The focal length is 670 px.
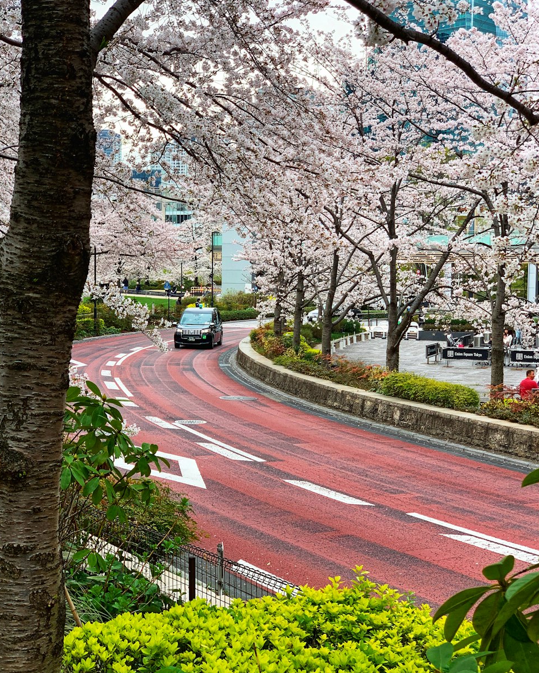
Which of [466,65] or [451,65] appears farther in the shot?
[451,65]

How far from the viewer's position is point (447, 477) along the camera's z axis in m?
11.6

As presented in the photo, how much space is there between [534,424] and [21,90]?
40.3ft

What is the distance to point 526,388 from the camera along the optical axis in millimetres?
14841

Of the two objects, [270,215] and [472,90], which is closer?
[270,215]

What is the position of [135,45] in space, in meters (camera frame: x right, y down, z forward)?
(-1.46, -3.15, 7.28)

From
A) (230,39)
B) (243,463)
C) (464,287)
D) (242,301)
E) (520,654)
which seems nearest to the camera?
(520,654)

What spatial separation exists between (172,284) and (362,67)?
60160 millimetres

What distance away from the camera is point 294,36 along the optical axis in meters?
7.60

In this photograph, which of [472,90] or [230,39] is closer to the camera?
[230,39]

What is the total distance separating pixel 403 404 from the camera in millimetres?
15576

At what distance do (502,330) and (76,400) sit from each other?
12.7m

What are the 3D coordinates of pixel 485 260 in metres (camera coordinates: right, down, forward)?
(5.63, -2.00, 17.53)

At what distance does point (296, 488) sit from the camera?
10820 mm

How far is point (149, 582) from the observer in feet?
16.5

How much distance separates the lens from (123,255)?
36.1 m

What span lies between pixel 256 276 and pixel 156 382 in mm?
19727

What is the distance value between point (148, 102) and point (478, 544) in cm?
657

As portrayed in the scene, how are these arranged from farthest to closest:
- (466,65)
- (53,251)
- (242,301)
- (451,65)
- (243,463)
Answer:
(242,301), (451,65), (243,463), (466,65), (53,251)

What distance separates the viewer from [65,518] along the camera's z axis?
483 centimetres

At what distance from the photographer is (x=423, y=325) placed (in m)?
44.6

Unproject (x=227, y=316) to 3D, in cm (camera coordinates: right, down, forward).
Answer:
(-357, -168, 5670)

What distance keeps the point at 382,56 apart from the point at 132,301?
11.1 metres
